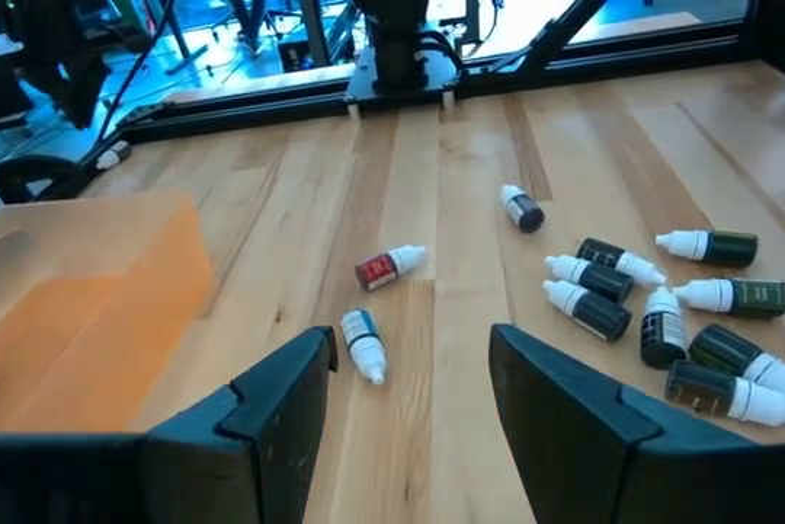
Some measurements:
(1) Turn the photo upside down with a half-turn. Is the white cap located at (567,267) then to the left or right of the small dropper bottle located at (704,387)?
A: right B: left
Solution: A
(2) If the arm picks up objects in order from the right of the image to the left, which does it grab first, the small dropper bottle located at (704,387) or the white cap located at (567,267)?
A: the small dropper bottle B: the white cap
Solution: A
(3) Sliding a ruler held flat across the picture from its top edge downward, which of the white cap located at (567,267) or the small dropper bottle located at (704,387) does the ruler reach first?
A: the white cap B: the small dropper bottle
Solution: A
